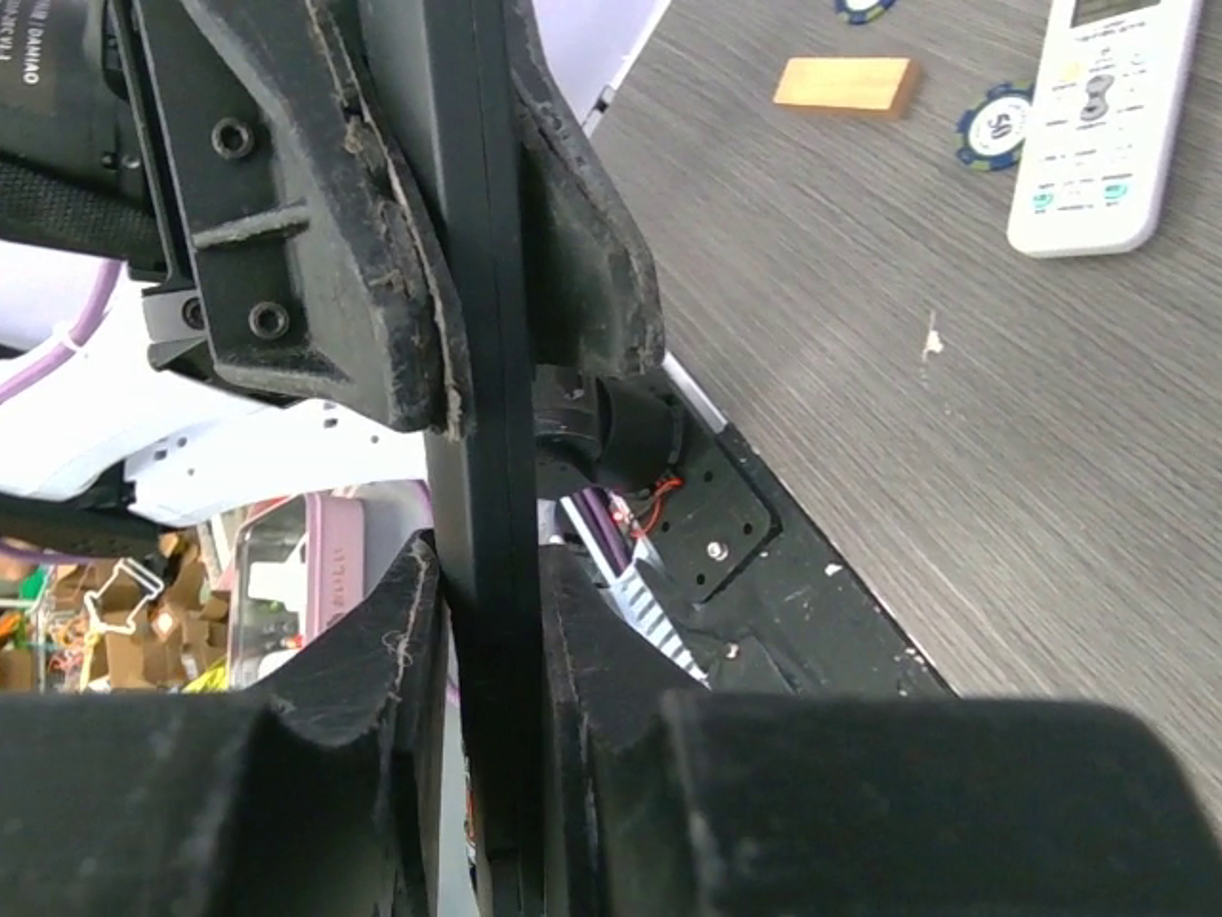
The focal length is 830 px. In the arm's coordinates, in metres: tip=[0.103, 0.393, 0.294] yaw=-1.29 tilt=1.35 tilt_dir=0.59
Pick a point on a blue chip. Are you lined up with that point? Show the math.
Blue chip: at (995, 127)
Where the gripper would land if it went straight down: (1089, 646)
Offset right in the picture ≈ 0.009 m (measured parallel to the ground, though from here the point appears left of the landing spot)
Offset up in the picture ≈ 0.226 m
Picture right, in the arm's axes = (cos(yaw), sin(yaw)) = (cos(-1.29), sin(-1.29)) = (0.277, -0.961)
Picture up, in the arm's axes = (-sin(yaw), cos(yaw)) = (0.961, 0.277)
Move = offset right × picture right + offset up × picture up = 0.009 × (0.277, -0.961) + 0.226 × (0.961, 0.277) = (0.220, 0.054) m
Goal = tip + move = (0.103, 0.393) + (0.220, 0.054) = (0.323, 0.447) m
Distance to move = √(0.220² + 0.054²) = 0.227 m
Lined up (within 0.02 m)? 0.227 ≥ 0.02, so no
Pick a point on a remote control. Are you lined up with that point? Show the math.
Remote control: at (482, 230)
Where the gripper would land if it went straight down: (1089, 646)
Offset right in the picture ≈ 0.059 m (measured parallel to the ground, though from here the point appears left of the landing spot)
Offset up in the picture ≈ 0.019 m
Picture right, in the arm's axes = (cos(yaw), sin(yaw)) = (cos(-1.29), sin(-1.29)) = (0.277, -0.961)
Picture up, in the arm's axes = (-sin(yaw), cos(yaw)) = (0.961, 0.277)
Move = offset right × picture right + offset up × picture up = 0.059 × (0.277, -0.961) + 0.019 × (0.961, 0.277) = (0.035, -0.051) m
Goal = tip + move = (0.103, 0.393) + (0.035, -0.051) = (0.138, 0.342) m
Distance to move = √(0.035² + (-0.051)²) = 0.062 m
Lined up (within 0.02 m)? 0.062 ≥ 0.02, so no
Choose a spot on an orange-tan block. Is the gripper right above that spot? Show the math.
Orange-tan block: at (841, 85)
Where the gripper would land if it went straight down: (1089, 646)
Offset right in the picture ≈ -0.051 m
Offset up in the picture ≈ 0.286 m
Picture right, in the arm's axes = (cos(yaw), sin(yaw)) = (cos(-1.29), sin(-1.29)) = (0.277, -0.961)
Picture up, in the arm's axes = (-sin(yaw), cos(yaw)) = (0.961, 0.277)
Move = offset right × picture right + offset up × picture up = -0.051 × (0.277, -0.961) + 0.286 × (0.961, 0.277) = (0.261, 0.128) m
Goal = tip + move = (0.103, 0.393) + (0.261, 0.128) = (0.364, 0.521) m
Distance to move = √(0.261² + 0.128²) = 0.291 m
Lined up (within 0.02 m)? 0.291 ≥ 0.02, so no
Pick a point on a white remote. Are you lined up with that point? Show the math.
White remote: at (1104, 115)
Where the gripper would land if it went straight down: (1089, 646)
Offset right in the picture ≈ 0.052 m
Offset up in the picture ≈ 0.195 m
Picture right, in the arm's axes = (cos(yaw), sin(yaw)) = (cos(-1.29), sin(-1.29)) = (0.277, -0.961)
Picture up, in the arm's axes = (-sin(yaw), cos(yaw)) = (0.961, 0.277)
Move = offset right × picture right + offset up × picture up = 0.052 × (0.277, -0.961) + 0.195 × (0.961, 0.277) = (0.202, 0.004) m
Goal = tip + move = (0.103, 0.393) + (0.202, 0.004) = (0.305, 0.397) m
Distance to move = √(0.202² + 0.004²) = 0.202 m
Lined up (within 0.02 m)? 0.202 ≥ 0.02, so no
